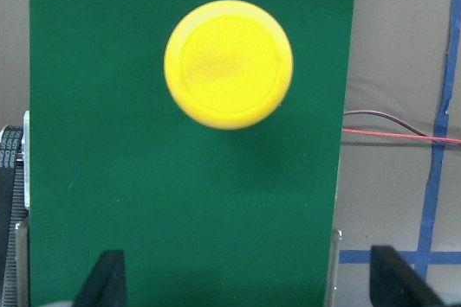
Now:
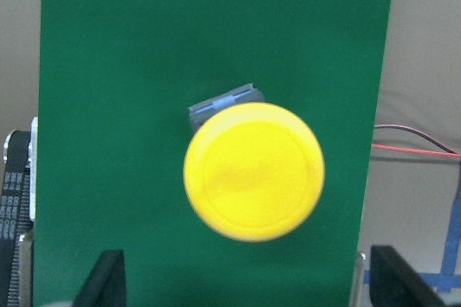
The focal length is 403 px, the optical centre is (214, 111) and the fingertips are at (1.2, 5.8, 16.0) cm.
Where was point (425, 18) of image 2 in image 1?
[393, 10]
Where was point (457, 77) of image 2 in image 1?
[426, 64]
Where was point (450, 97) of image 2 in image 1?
[419, 83]
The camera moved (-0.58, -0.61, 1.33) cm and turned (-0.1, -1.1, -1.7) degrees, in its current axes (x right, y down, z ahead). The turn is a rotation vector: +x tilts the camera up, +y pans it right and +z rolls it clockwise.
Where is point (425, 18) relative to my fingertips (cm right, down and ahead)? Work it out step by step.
In image 1: (393, 10)
Lens distortion: small
Corrected for the turn = (393, 10) rotated by (0.1, 1.1, 1.7) degrees = (405, 14)
Shift in x = 405 − 425 = -20 px
Pixels from centre = 405 − 214 = 191 px
Depth = (focal length × move right − pixels from centre × move ahead) ÷ shift = (403 × (-0.58) − 191 × 1.33) ÷ (-20) = (-233.74 − 254.03) ÷ (-20) = -487.77 ÷ (-20) = 24.4 cm
Right of the camera = (x − centre x) × depth ÷ focal length = (425 − 214) × 24.4 ÷ 403 = 12.8 cm
Down from the camera = (y − centre y) × depth ÷ focal length = (18 − 111) × 24.4 ÷ 403 = -5.6 cm
Offset = (right, down, depth) − fingertips = (12.8, -5.6, 24.4) − (1.2, 5.8, 16.0) = (11.6, -11.4, 8.4) cm
Between the fingers? no
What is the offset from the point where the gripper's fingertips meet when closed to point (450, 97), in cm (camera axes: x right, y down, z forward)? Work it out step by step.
In image 1: (419, 83)
Lens distortion: small
Corrected for the turn = (419, 83) rotated by (0.1, 1.1, 1.7) degrees = (430, 88)
Shift in x = 430 − 450 = -20 px
Pixels from centre = 430 − 214 = 216 px
Depth = (focal length × move right − pixels from centre × move ahead) ÷ shift = (403 × (-0.58) − 216 × 1.33) ÷ (-20) = (-233.74 − 287.28) ÷ (-20) = -521.02 ÷ (-20) = 26.1 cm
Right of the camera = (x − centre x) × depth ÷ focal length = (450 − 214) × 26.1 ÷ 403 = 15.3 cm
Down from the camera = (y − centre y) × depth ÷ focal length = (97 − 111) × 26.1 ÷ 403 = -0.9 cm
Offset = (right, down, depth) − fingertips = (15.3, -0.9, 26.1) − (1.2, 5.8, 16.0) = (14.1, -6.7, 10.1) cm
Between the fingers? no
